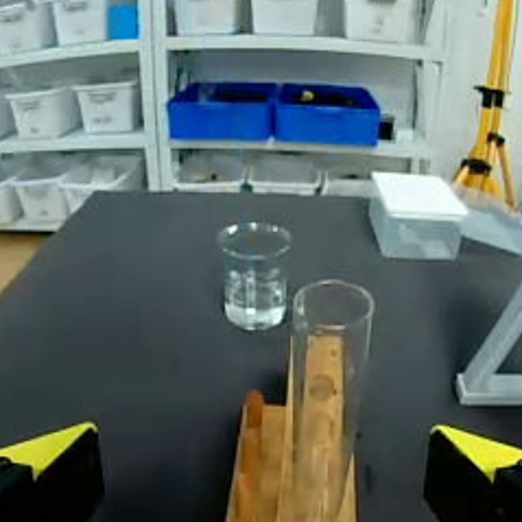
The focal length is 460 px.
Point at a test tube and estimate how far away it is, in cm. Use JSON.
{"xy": [317, 381], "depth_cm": 12.2}
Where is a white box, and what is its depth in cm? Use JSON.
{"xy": [285, 1], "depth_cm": 153.7}
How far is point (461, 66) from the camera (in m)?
2.03
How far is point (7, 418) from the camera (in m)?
0.32
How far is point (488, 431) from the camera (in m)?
0.32
